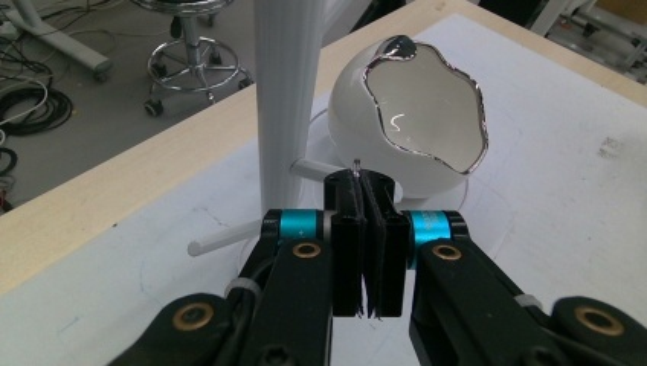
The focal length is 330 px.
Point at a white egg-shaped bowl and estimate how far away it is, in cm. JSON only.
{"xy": [426, 115], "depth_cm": 30.8}
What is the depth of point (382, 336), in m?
0.236
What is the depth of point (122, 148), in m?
1.079
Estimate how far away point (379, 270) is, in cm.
8.2
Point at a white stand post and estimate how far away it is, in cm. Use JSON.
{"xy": [286, 98], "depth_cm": 11.1}
